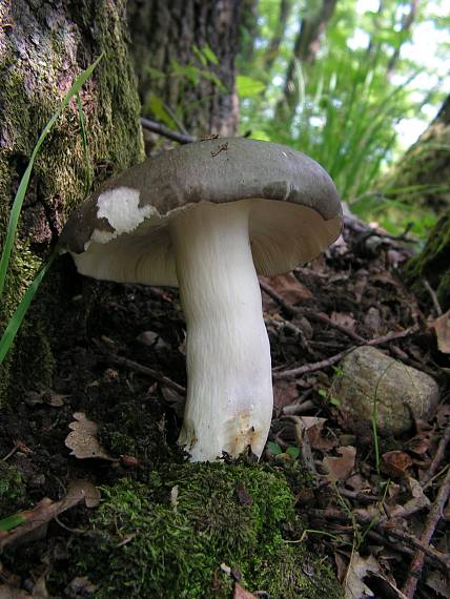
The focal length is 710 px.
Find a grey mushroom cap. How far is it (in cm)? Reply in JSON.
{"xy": [192, 182], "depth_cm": 22.5}
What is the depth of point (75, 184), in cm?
27.9
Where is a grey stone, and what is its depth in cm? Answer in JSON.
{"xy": [382, 391], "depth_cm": 30.3}
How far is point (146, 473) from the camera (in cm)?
23.7
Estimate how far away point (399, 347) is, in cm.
34.4
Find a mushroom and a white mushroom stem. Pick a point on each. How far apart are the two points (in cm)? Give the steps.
Mushroom: pixel (211, 264), depth ≈ 26.1 cm
White mushroom stem: pixel (223, 333), depth ≈ 25.7 cm
Difference in the image plane ≈ 2.6 cm
Depth difference = 26.1 − 25.7 = 0.4 cm
Straight-line distance = √(difference in the image plane² + depth difference²) = √(2.6² + 0.4²) = 2.6 cm
